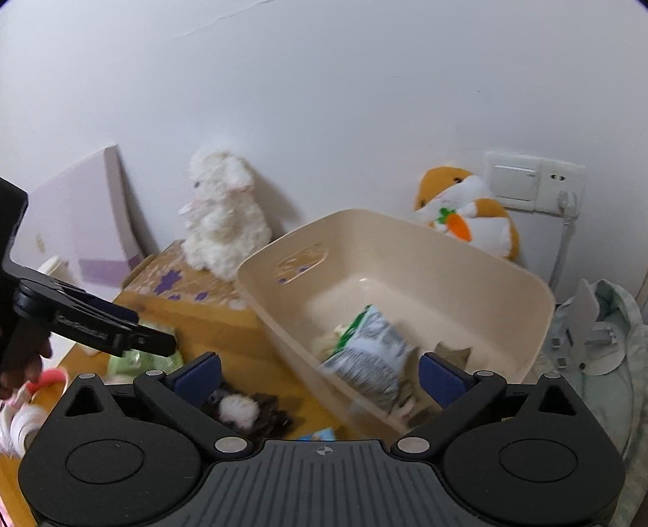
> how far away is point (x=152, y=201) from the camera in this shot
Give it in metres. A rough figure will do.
0.70 metres
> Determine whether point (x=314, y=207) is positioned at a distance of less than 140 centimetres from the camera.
Yep
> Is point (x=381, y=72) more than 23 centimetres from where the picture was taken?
Yep
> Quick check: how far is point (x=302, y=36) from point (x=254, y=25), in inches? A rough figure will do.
4 inches
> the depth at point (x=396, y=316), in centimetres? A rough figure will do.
40 centimetres
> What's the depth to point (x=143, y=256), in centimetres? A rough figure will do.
82 centimetres
